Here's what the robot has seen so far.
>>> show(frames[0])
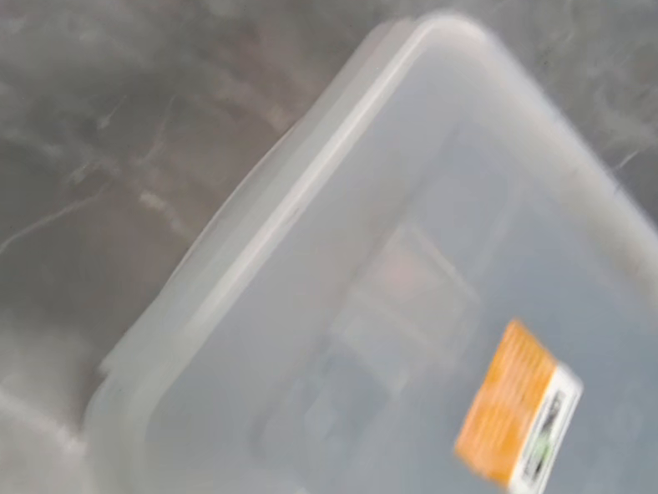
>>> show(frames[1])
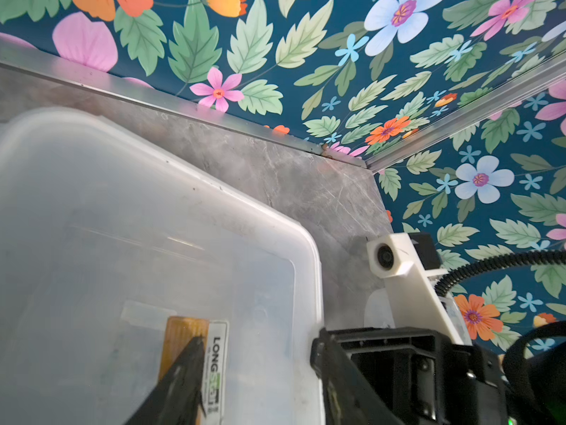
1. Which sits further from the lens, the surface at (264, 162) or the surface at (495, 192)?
the surface at (495, 192)
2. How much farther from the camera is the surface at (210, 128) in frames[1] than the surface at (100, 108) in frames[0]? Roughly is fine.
8cm
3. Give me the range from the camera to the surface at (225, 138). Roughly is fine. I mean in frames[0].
23cm
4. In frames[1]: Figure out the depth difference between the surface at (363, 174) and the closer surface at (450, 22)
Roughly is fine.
24cm
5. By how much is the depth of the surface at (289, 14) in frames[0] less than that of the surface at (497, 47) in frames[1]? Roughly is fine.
11cm
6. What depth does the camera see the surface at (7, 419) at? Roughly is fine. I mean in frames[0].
16cm
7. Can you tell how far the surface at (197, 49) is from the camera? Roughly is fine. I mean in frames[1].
23cm
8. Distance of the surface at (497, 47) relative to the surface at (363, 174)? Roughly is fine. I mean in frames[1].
26cm
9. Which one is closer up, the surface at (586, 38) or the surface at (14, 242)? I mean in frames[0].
the surface at (14, 242)
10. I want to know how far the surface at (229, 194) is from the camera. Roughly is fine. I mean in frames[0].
22cm
